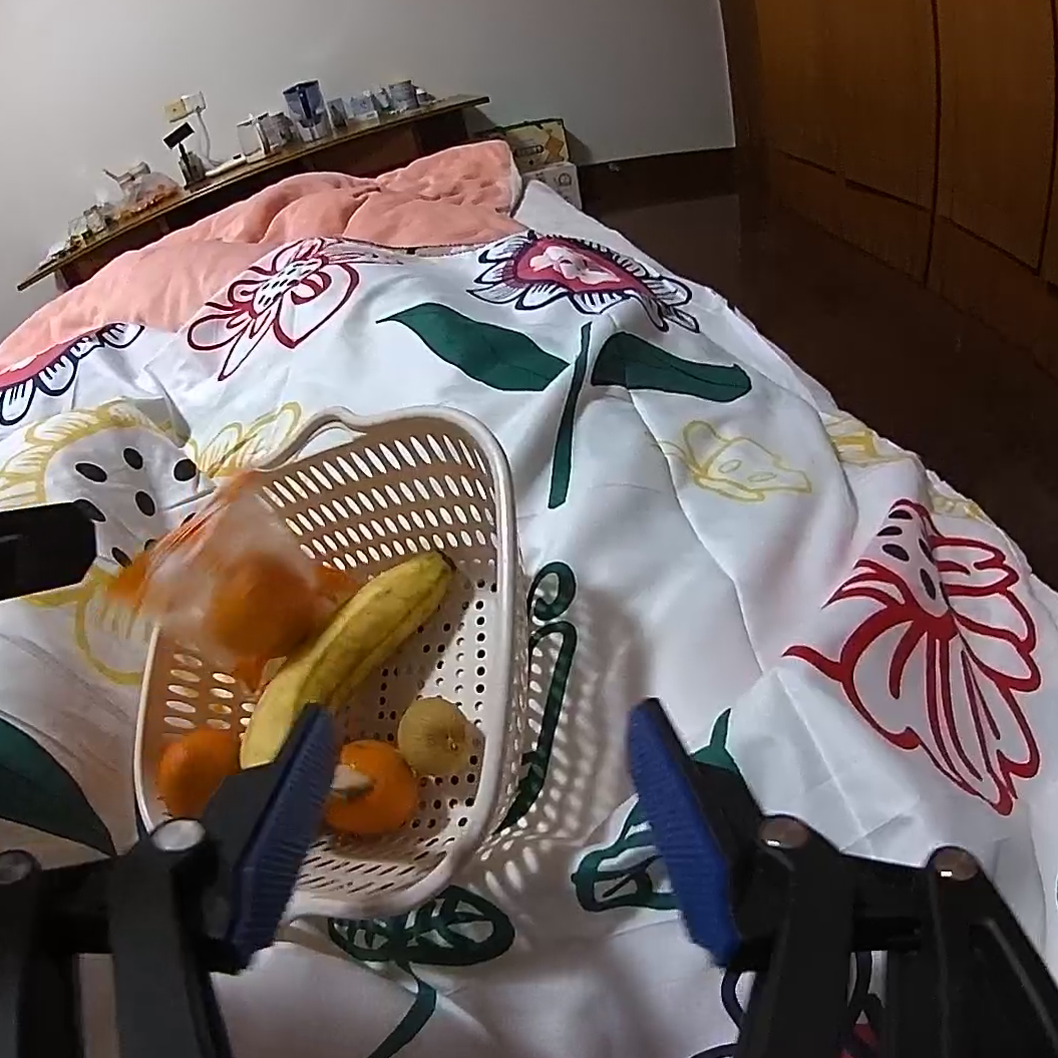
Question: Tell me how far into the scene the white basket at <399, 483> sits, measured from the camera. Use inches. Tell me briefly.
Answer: In camera coordinates, the white basket at <399, 483> has a depth of 9 in.

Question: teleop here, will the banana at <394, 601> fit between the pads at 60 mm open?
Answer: yes

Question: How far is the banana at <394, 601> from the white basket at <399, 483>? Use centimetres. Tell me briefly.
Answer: The estimated distance from the white basket at <399, 483> to the banana at <394, 601> is 5 cm.

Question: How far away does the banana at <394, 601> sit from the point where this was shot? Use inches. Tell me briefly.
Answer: Looking through the camera, the banana at <394, 601> is about 10 in away.

